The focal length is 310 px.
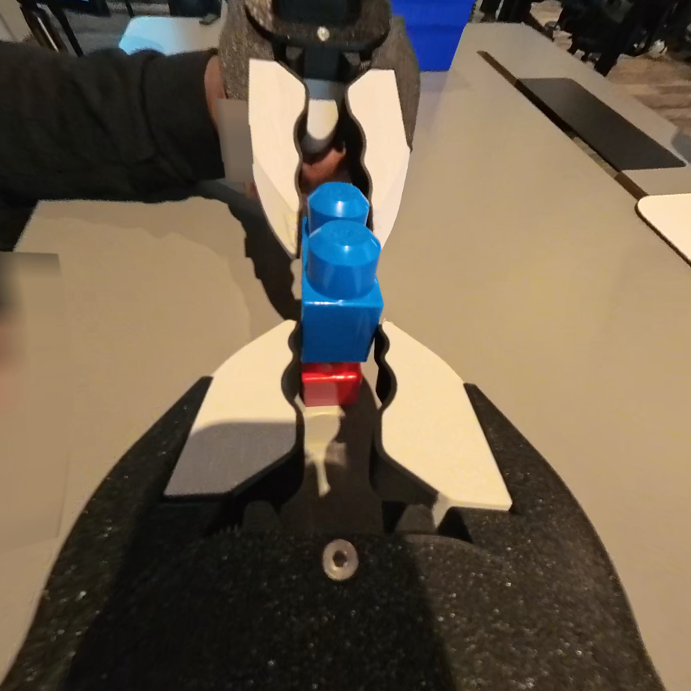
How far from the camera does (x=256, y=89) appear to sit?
143 millimetres

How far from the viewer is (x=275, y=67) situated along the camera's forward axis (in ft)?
0.48

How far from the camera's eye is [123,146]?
0.783 feet

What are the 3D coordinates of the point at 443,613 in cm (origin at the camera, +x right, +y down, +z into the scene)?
(1.3, 3.8, 4.4)

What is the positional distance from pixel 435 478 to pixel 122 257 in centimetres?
28.1

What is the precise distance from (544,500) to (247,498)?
2.36 inches

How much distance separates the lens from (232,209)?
0.28 metres

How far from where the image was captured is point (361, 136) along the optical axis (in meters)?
0.15

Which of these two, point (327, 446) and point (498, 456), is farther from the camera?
point (327, 446)

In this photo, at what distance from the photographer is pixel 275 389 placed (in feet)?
0.28

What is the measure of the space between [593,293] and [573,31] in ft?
9.52

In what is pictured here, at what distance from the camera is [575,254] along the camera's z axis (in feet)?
0.92

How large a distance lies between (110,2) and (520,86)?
433.5 cm

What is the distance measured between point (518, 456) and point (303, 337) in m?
0.09

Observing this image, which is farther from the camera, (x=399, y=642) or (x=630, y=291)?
(x=630, y=291)

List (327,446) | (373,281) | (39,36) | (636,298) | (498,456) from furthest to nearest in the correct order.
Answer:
(39,36)
(636,298)
(327,446)
(373,281)
(498,456)

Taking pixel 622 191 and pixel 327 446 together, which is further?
pixel 622 191

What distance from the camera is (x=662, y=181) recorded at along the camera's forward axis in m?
0.36

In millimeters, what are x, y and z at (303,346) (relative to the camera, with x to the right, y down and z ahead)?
(-19, 0, 131)

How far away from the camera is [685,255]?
0.941 feet

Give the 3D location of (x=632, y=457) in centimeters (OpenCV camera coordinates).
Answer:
(17.1, 6.7, 18.9)

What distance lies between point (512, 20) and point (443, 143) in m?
3.38

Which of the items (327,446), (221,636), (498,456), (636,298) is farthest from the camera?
(636,298)
